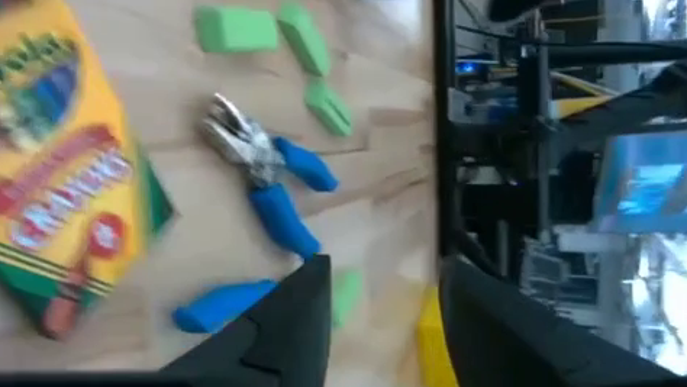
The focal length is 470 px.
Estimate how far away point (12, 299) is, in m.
0.153
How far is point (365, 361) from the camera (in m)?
0.451
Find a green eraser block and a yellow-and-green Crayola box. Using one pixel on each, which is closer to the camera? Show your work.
Green eraser block: at (238, 29), depth: about 24.8 cm
Yellow-and-green Crayola box: at (9, 144), depth: about 14.4 cm
Depths: 14.4 < 24.8
Answer: yellow-and-green Crayola box
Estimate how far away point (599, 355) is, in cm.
6.2
